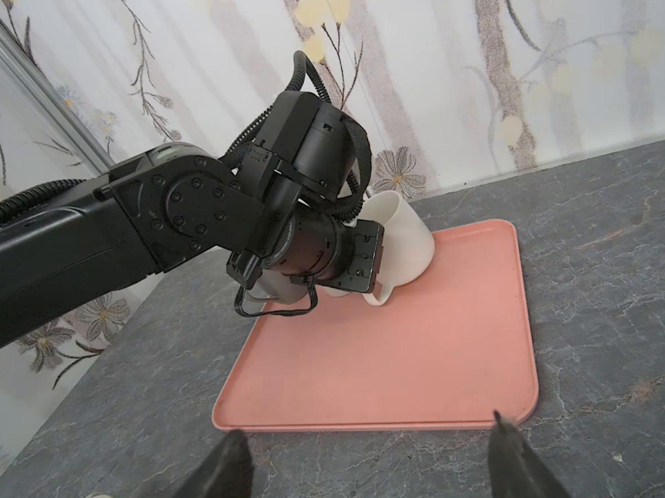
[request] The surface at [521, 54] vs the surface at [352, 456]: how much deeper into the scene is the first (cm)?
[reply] 14
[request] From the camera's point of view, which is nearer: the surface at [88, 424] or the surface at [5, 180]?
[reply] surface at [88, 424]
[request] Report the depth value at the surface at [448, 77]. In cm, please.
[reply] 57
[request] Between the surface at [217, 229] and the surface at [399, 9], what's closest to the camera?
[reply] surface at [217, 229]
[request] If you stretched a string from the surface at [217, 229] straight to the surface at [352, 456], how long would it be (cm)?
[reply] 25
